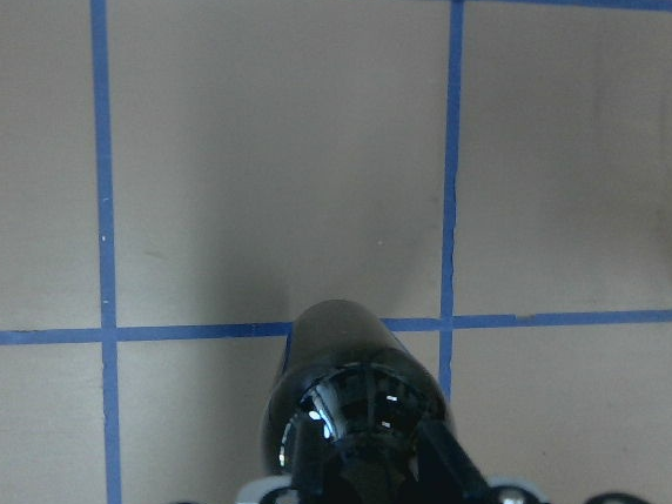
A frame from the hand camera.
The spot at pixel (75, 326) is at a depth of 37.2 cm.
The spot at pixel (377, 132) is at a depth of 38.8 cm.
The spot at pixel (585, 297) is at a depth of 42.1 cm.
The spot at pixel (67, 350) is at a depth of 37.3 cm.
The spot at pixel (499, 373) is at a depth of 41.7 cm.
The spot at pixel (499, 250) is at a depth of 40.8 cm.
